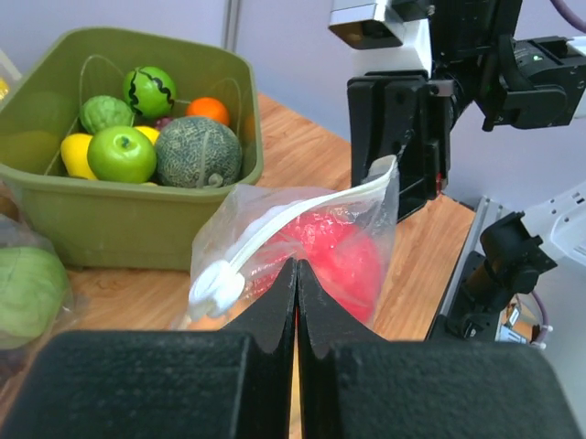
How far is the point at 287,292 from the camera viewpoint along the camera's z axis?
0.11 meters

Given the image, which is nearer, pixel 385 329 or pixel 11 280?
pixel 11 280

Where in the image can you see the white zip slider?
[215, 286]

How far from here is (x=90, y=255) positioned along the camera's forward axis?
0.41 m

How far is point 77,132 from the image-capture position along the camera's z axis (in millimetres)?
542

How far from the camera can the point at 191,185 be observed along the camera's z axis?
469mm

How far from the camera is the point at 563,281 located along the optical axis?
0.65 meters

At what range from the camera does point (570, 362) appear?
51.9 centimetres

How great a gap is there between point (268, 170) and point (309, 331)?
2.001 feet

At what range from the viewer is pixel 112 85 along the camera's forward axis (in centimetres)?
59.6

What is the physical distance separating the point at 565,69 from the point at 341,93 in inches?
23.71

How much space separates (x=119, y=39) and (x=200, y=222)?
15.37 inches

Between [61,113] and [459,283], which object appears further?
[459,283]

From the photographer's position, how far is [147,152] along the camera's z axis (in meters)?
0.44

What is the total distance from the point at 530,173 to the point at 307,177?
1.509 feet

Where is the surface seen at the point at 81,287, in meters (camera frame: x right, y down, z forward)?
(-0.261, 0.078, 0.424)

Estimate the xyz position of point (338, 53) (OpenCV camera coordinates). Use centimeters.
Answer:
(8.8, -37.7, 79.4)

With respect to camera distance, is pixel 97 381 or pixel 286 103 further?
pixel 286 103
